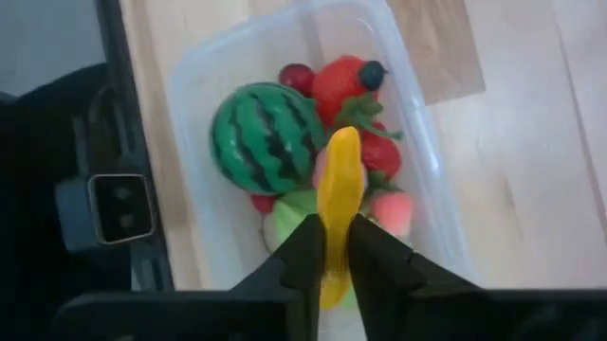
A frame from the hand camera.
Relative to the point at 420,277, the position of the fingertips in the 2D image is higher.
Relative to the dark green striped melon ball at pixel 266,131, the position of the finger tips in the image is lower.
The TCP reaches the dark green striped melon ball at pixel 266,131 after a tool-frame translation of 0.028 meters left, 0.024 meters up and 0.043 meters forward.
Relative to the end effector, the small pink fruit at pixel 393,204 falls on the right.
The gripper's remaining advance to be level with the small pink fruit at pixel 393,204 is 0.051 meters.
